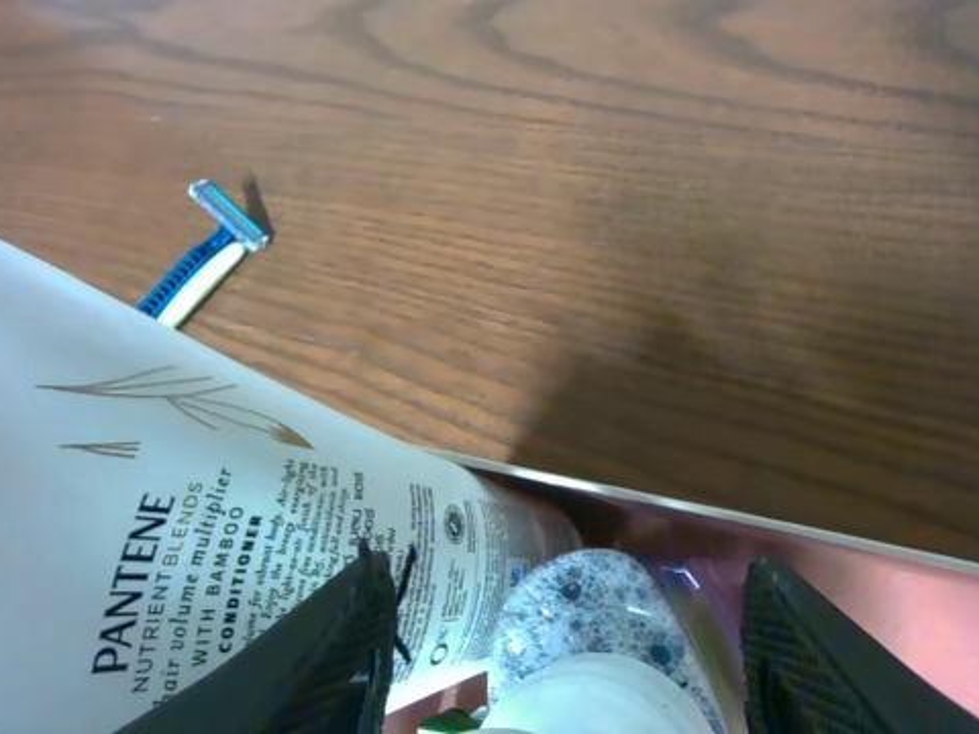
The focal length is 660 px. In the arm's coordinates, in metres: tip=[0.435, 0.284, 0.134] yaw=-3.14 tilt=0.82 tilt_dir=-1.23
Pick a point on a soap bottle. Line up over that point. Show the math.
Soap bottle: at (578, 610)
Going straight down, the gripper lands at: (636, 604)
Error right in the picture ≈ -0.012 m
Error up in the picture ≈ -0.002 m
Picture right, in the arm's axes = (cos(yaw), sin(yaw)) = (cos(-3.14), sin(-3.14)) = (-1.000, -0.002)
Picture up, in the arm's axes = (-sin(yaw), cos(yaw)) = (0.002, -1.000)
Move = error right × picture right + error up × picture up = -0.012 × (-1.000, -0.002) + (-0.002) × (0.002, -1.000) = (0.012, 0.002) m
Target = tip + move = (0.435, 0.284) + (0.012, 0.002) = (0.447, 0.286) m
Length of the move = √(0.012² + 0.002²) = 0.012 m
Lined up before moving (within 0.02 m)? 0.012 < 0.02, so yes
